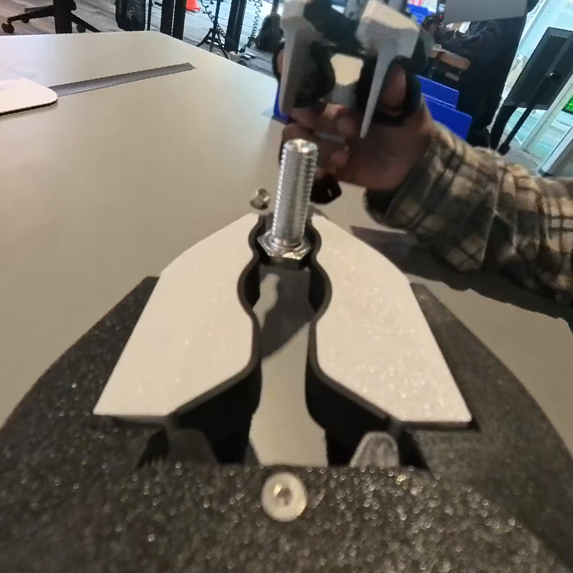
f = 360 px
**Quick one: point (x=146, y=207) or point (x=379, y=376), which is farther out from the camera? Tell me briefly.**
Point (x=146, y=207) is the more distant one.

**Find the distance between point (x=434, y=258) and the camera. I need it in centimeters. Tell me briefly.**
Roughly 36.8 cm.

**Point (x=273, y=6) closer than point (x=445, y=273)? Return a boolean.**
false

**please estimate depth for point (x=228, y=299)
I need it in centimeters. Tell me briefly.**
Looks like 8.9 cm.

